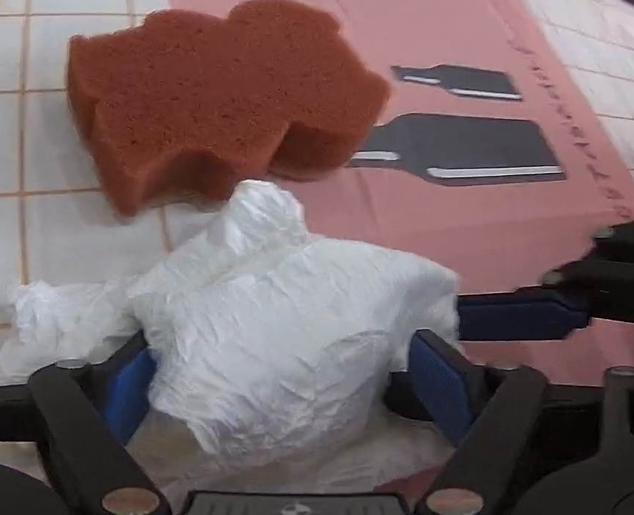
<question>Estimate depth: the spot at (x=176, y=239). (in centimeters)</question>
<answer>19.0cm</answer>
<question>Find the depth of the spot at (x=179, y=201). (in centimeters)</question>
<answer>19.7cm</answer>
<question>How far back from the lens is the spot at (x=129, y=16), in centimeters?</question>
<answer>23.1cm</answer>
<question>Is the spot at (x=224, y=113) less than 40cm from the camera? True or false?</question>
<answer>true</answer>
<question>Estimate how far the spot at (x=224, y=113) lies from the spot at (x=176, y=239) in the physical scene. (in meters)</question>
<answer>0.048m</answer>
